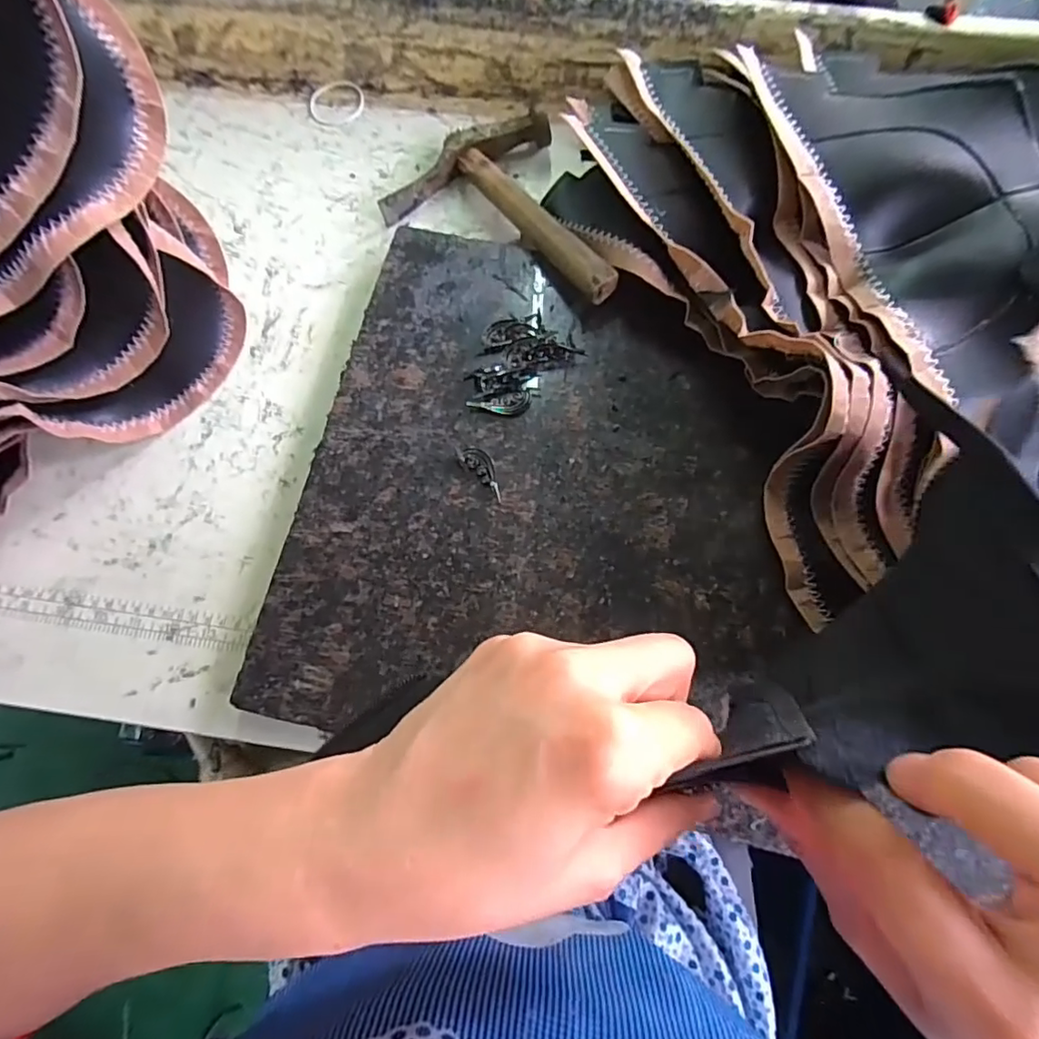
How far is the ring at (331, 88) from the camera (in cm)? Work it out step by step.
Edges: (307, 103), (365, 103)
True span ≈ 5.0 cm
Span in pixels = 365 - 307 = 58 px
Focal length ≈ 560 px
Depth = focal length · true span / span in pixels = 560 · 5.0 / 58 = 48.3 cm
